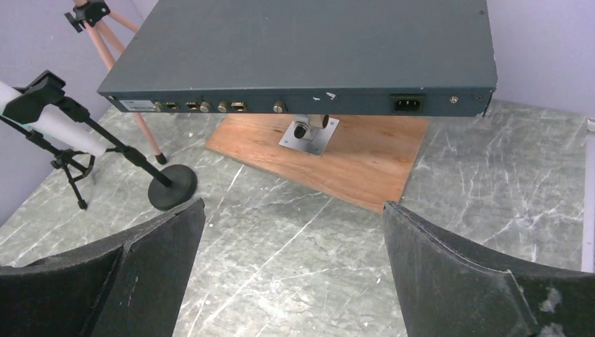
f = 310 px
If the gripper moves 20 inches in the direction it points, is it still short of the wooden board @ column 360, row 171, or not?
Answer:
No.
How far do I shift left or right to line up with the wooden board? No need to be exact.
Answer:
4 inches to the right.
